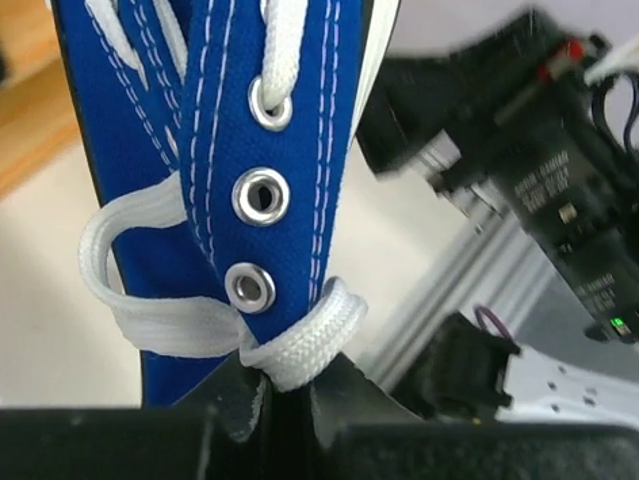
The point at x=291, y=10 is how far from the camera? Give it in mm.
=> roughly 86 millimetres
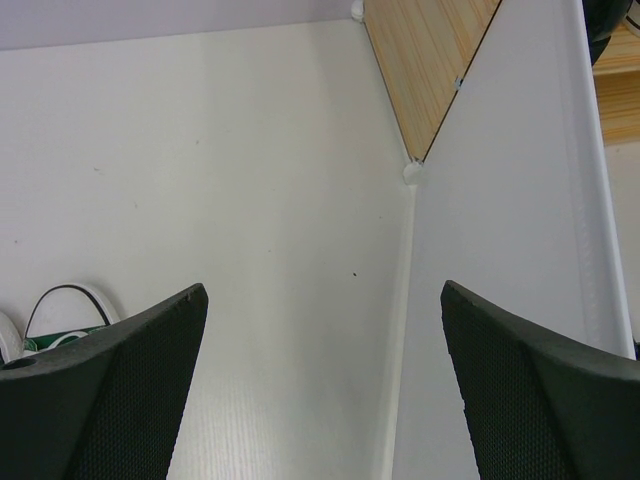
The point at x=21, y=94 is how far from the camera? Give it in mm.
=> roughly 529 millimetres
